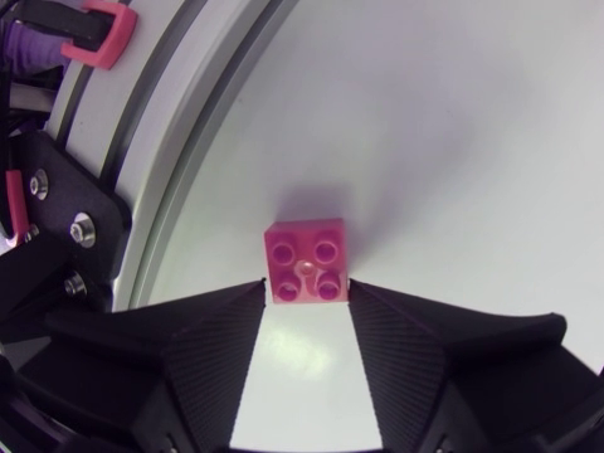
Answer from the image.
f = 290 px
[request] I'd like the distance from the camera to pixel (186, 101). I need it in metres.
[reply] 0.086 metres
[request] Is the camera closer to pixel (269, 151) than to pixel (422, 312)? Yes or no?
[reply] No
[request] How much distance lies between pixel (269, 151) and pixel (212, 283), point to point in metres?
[reply] 0.073 metres
